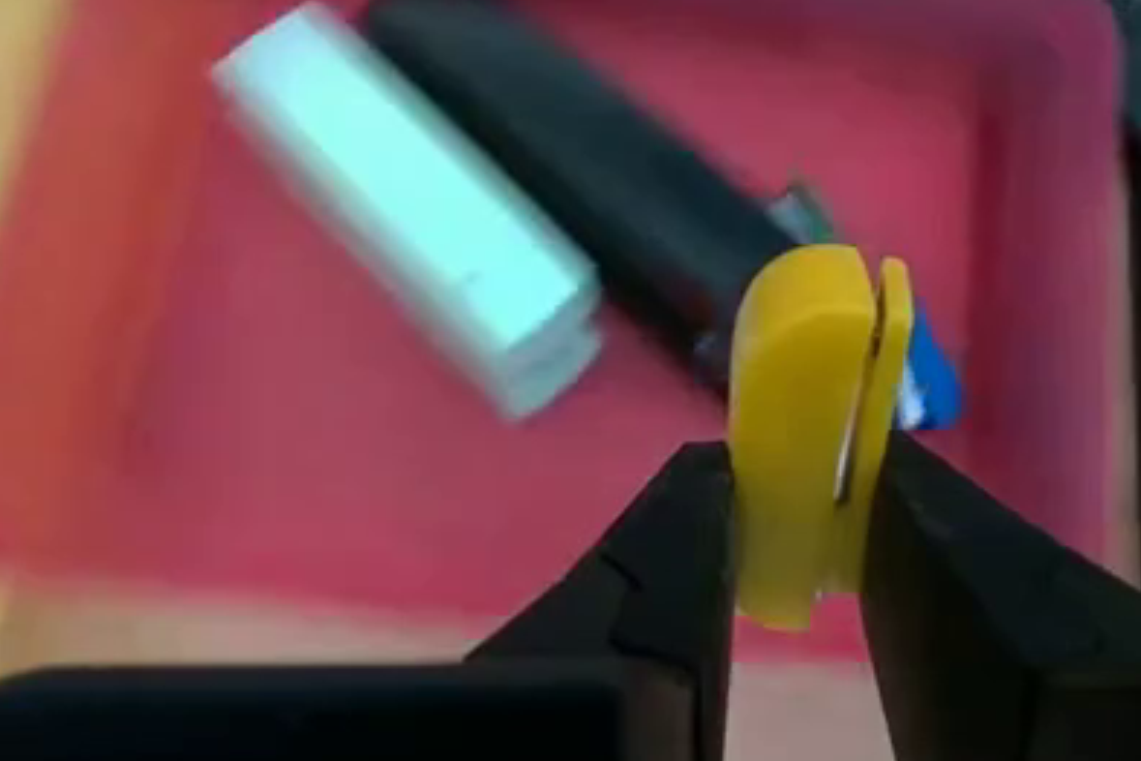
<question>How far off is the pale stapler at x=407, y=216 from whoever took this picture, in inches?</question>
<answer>About 9 in.</answer>
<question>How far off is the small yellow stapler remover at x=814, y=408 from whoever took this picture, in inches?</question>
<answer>About 3 in.</answer>
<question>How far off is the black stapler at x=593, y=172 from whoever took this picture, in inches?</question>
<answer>About 10 in.</answer>
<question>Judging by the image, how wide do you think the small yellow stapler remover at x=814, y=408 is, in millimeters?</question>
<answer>Looks like 15 mm.</answer>
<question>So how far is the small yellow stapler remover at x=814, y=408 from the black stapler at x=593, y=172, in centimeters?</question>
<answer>Close to 17 cm.</answer>
